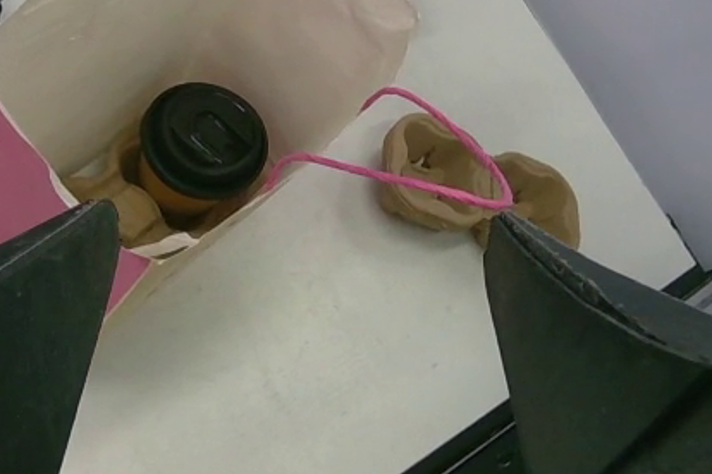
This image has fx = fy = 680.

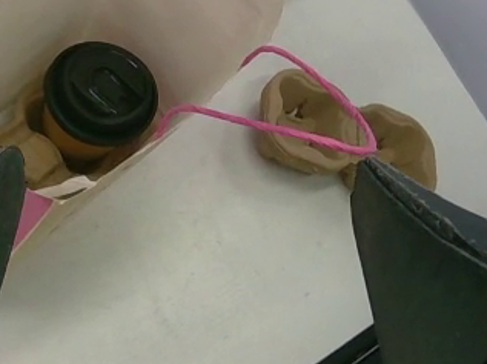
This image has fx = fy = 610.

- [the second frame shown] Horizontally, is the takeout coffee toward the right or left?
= left
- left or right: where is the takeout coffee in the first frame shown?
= left
